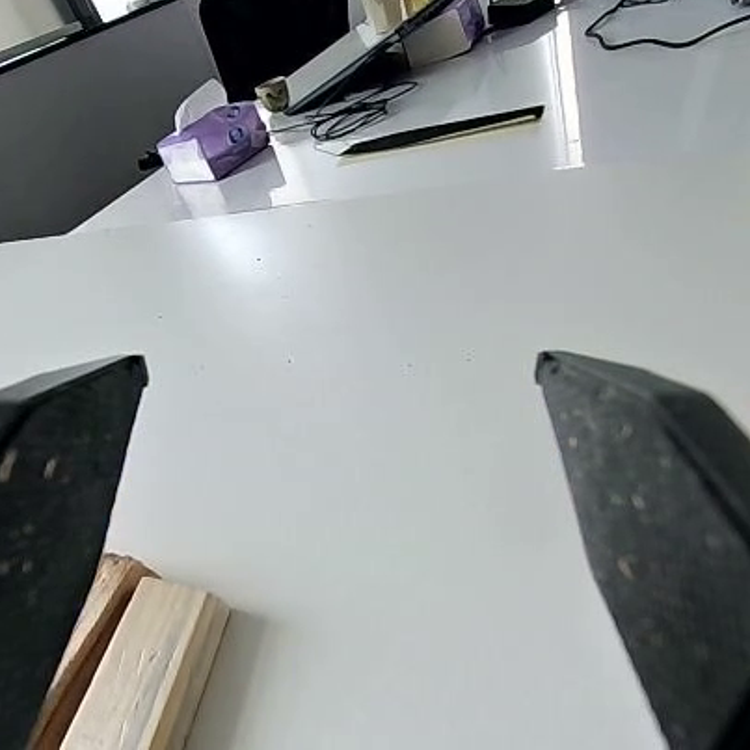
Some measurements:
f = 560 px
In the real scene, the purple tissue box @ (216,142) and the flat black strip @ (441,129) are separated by 30.4 cm, point to point.
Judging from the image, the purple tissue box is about 14.5 cm long.
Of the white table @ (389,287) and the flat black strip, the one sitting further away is the flat black strip.
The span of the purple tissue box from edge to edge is 8.1 cm.
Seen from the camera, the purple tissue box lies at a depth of 73.3 cm.
